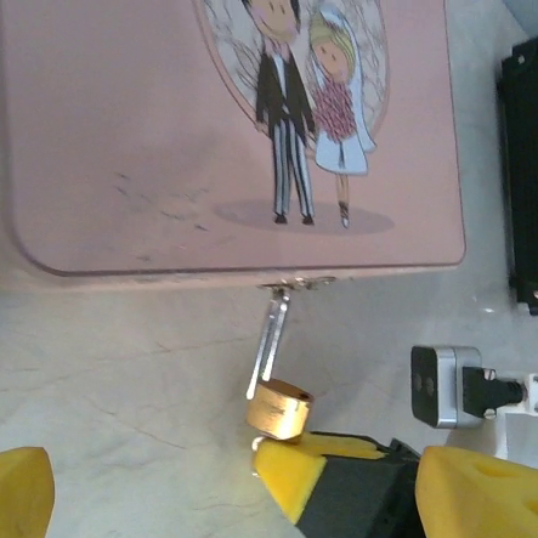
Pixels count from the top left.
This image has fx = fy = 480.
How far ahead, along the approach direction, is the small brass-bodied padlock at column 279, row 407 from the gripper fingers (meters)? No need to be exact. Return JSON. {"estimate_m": 0.12}
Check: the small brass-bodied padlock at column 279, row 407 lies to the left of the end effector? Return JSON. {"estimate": false}
